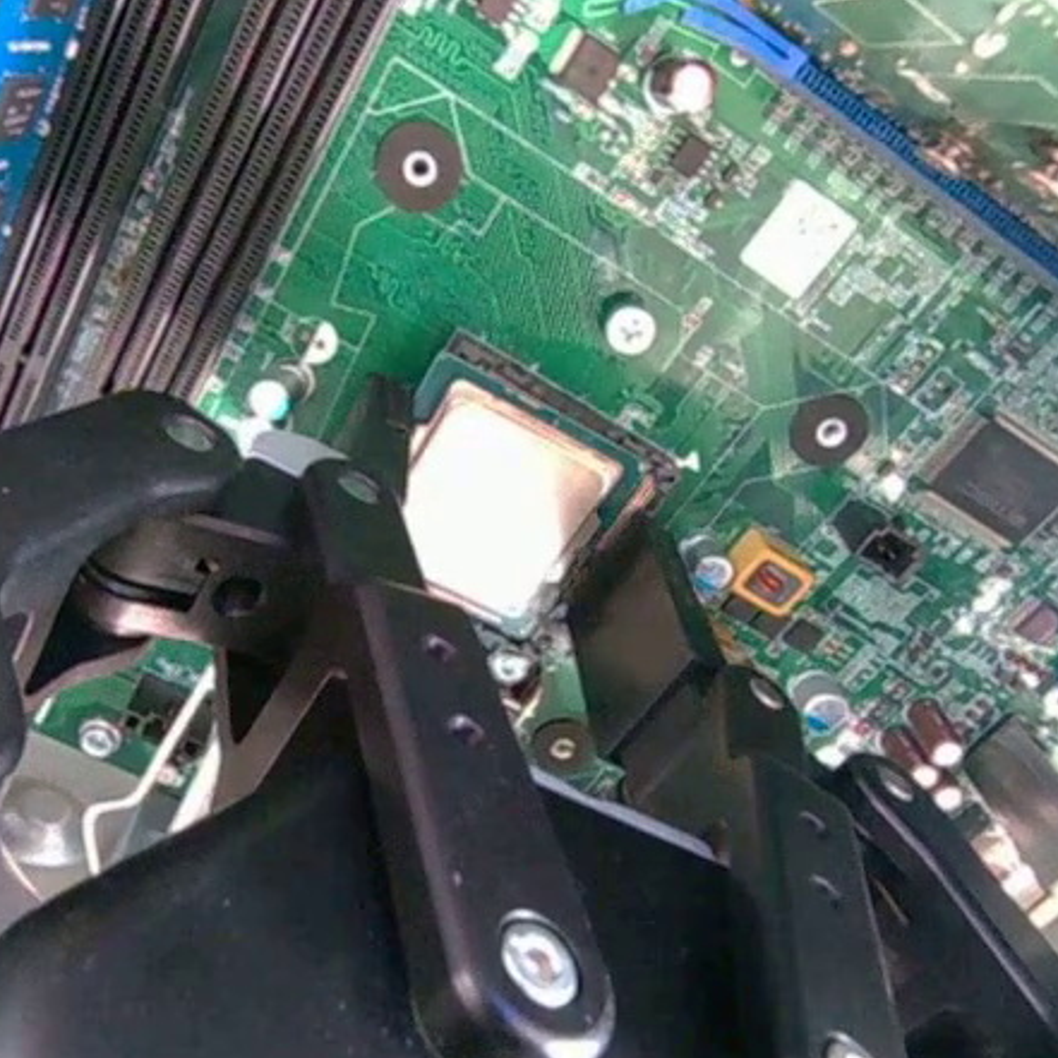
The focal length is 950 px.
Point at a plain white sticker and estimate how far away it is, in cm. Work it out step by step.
Position in the image: (809, 229)
Edge pixels: (768, 218), (831, 263)
Size in pixels = √((831 - 768)² + (263 - 218)²) = 77 px
True size ≈ 1.1 cm
Distance from the camera = focal length · true size / size in pixels = 950 · 1.1 / 77 = 13.6 cm
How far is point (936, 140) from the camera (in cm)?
11.0
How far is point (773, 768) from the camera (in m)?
0.105
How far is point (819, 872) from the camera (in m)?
0.092
